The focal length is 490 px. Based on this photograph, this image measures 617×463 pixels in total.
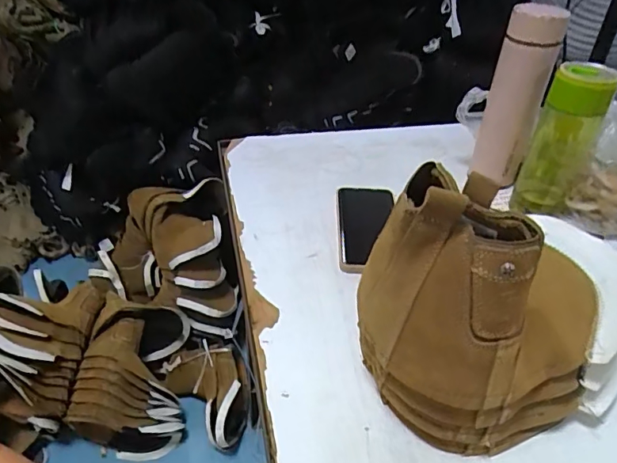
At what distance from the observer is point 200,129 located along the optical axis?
1527 mm

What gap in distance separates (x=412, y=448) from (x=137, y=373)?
911 mm

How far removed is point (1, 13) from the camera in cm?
173.9

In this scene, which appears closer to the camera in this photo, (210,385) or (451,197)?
(451,197)

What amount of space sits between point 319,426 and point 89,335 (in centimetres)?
97.6

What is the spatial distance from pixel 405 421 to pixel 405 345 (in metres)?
0.089

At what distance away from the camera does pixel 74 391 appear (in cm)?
112.8

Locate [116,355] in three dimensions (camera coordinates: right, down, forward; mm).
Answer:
(-458, 297, 1135)

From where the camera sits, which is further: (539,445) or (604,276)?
(604,276)

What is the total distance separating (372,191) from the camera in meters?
0.684

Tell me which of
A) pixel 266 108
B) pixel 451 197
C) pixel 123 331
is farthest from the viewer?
pixel 266 108

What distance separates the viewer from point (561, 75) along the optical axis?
22.44 inches

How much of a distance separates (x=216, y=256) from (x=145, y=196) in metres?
0.303

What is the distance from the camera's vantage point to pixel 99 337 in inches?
46.22

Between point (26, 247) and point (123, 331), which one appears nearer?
point (123, 331)

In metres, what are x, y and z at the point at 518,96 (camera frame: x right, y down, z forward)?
(0.275, -0.177, 0.656)

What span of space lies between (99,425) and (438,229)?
1.055 m

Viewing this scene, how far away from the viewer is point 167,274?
4.470 feet

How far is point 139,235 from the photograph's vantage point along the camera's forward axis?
58.49 inches

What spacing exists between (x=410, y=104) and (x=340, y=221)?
1.124 meters

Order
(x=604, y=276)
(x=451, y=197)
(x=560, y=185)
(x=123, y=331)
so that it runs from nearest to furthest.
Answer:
(x=451, y=197), (x=604, y=276), (x=560, y=185), (x=123, y=331)

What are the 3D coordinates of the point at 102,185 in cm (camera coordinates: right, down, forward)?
(-70.9, -15.8, 165.4)

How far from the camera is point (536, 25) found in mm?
590
